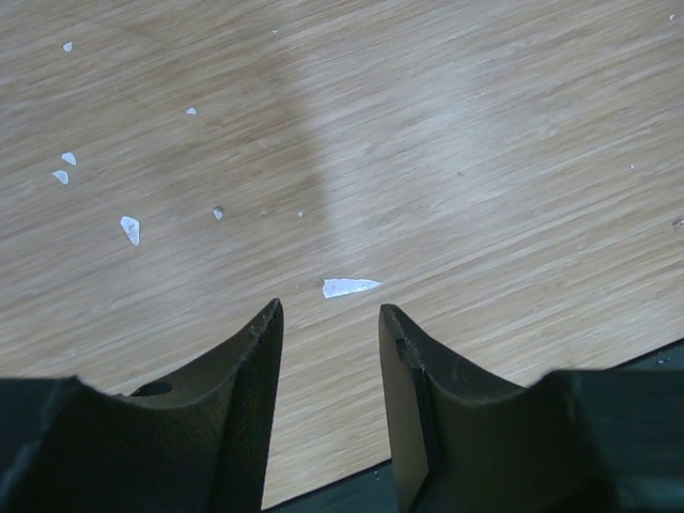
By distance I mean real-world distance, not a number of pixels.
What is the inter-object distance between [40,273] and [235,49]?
0.159m

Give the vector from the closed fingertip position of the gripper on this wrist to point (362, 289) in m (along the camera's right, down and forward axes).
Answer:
(0.016, 0.000, 0.110)

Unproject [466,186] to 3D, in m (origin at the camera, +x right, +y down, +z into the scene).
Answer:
(0.073, -0.043, 0.247)

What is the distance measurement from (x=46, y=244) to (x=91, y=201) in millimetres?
35

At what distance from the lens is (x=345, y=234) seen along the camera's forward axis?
246 millimetres

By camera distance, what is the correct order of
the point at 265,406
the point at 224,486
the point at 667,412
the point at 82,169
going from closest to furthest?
1. the point at 667,412
2. the point at 224,486
3. the point at 265,406
4. the point at 82,169

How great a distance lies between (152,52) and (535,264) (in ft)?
0.825

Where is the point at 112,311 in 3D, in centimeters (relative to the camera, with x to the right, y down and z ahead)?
(-13.2, 3.0, 23.9)

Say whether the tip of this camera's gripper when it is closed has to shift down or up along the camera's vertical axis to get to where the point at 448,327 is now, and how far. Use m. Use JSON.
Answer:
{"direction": "down", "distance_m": 0.027}

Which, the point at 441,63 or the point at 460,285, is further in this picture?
the point at 460,285

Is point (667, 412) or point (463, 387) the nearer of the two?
point (667, 412)

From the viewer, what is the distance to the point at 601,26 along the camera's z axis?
8.99 inches

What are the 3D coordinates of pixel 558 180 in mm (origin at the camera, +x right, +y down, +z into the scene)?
(132, -48, 255)

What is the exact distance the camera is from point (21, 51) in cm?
19.2

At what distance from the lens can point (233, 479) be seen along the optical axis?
7.3 centimetres

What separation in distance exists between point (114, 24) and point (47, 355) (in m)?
0.185

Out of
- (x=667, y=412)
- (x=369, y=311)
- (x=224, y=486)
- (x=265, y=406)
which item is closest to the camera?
(x=667, y=412)

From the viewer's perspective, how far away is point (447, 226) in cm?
25.4

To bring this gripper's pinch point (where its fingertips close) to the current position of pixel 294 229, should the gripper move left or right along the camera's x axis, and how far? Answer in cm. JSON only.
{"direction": "left", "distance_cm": 2.4}

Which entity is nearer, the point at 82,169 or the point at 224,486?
the point at 224,486

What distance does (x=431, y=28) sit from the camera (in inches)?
8.49

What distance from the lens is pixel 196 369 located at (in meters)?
0.087

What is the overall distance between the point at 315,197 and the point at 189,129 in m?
0.074

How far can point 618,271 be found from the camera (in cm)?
28.5

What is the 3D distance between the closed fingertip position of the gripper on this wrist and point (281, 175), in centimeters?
10.6

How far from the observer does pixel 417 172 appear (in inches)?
9.45

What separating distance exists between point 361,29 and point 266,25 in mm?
47
